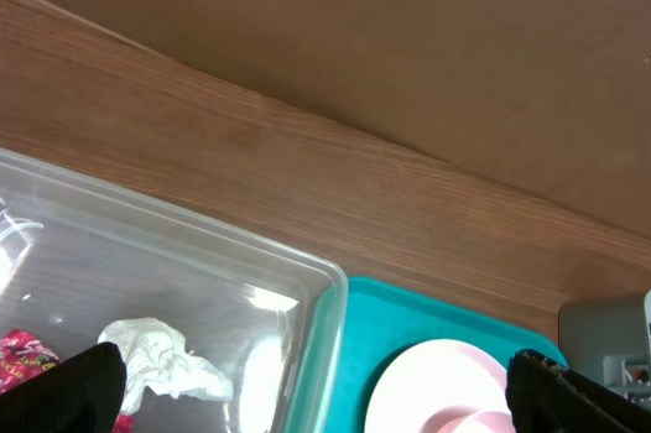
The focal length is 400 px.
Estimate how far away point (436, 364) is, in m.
0.42
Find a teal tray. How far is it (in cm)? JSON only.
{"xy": [397, 319], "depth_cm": 43.1}
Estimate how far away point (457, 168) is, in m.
0.54
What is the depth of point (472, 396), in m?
0.42
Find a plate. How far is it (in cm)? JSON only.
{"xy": [442, 382], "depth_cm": 41.7}
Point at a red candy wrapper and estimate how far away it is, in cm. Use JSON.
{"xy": [21, 358], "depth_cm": 30.4}
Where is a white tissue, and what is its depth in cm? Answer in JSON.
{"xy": [163, 369], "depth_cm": 31.4}
